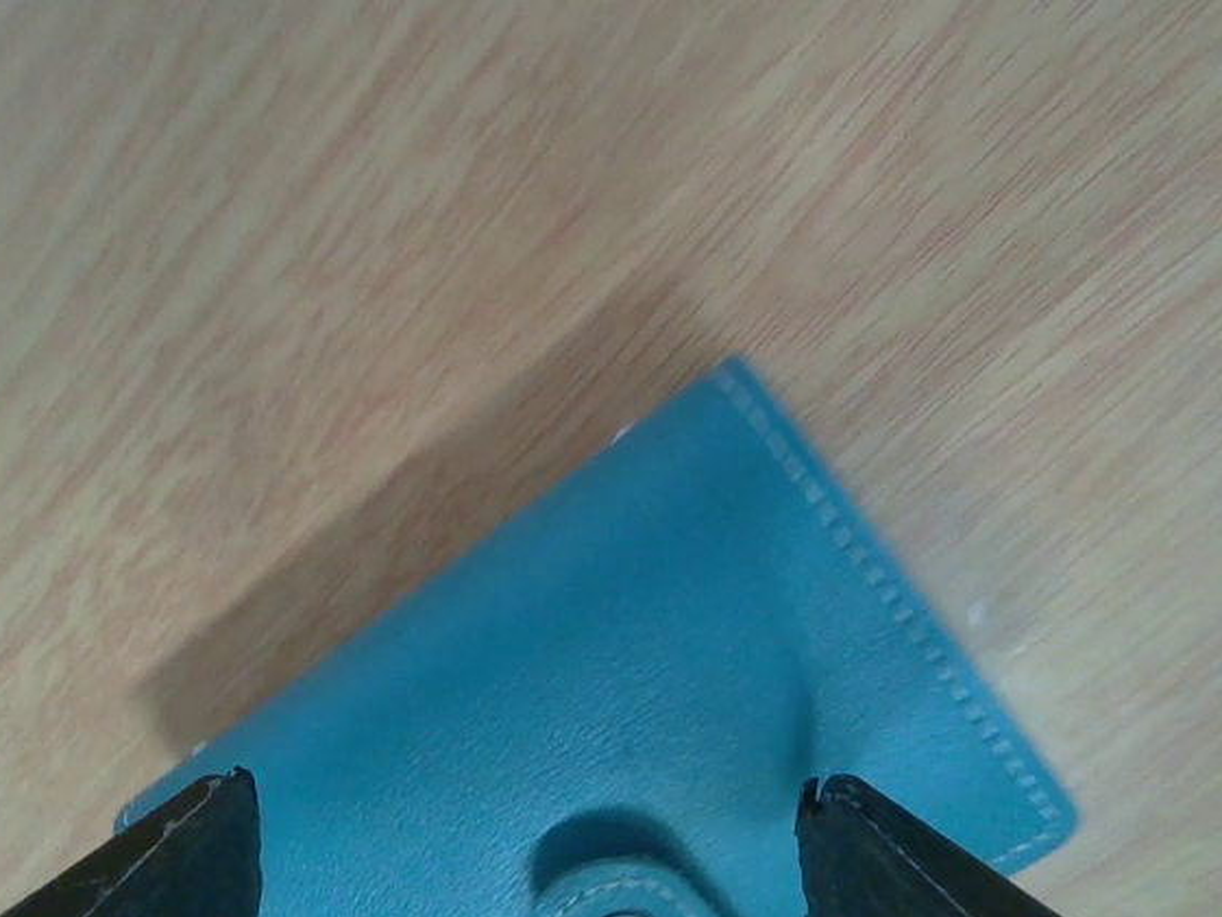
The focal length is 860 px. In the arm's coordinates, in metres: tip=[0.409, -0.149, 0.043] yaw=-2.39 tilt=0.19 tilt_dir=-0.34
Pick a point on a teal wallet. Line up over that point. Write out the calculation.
Teal wallet: at (532, 789)
Going straight down, the gripper lands at: (536, 769)
Offset right in the picture ≈ -0.001 m
Offset up in the picture ≈ -0.003 m
Picture right, in the arm's axes = (cos(yaw), sin(yaw)) = (cos(-2.39), sin(-2.39)) = (-0.731, -0.683)
Picture up, in the arm's axes = (-sin(yaw), cos(yaw)) = (0.683, -0.731)
Move = offset right * picture right + offset up * picture up = -0.001 * (-0.731, -0.683) + (-0.003) * (0.683, -0.731) = (-0.001, 0.003) m
Goal = tip + move = (0.409, -0.149) + (-0.001, 0.003) = (0.408, -0.146) m
Distance to move = sqrt((-0.001)^2 + 0.003^2) = 0.003 m
Lined up to begin with (within 0.02 m)? 0.003 < 0.02, so yes
